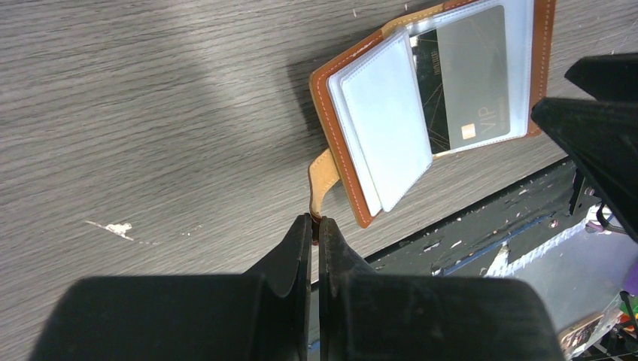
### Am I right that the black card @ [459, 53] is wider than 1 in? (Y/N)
Y.

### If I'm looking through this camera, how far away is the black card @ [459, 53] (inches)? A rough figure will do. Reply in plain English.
The black card @ [459, 53] has a depth from the camera of 7 in.

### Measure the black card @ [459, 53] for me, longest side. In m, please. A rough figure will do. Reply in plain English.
In real life, the black card @ [459, 53] is about 0.08 m long.

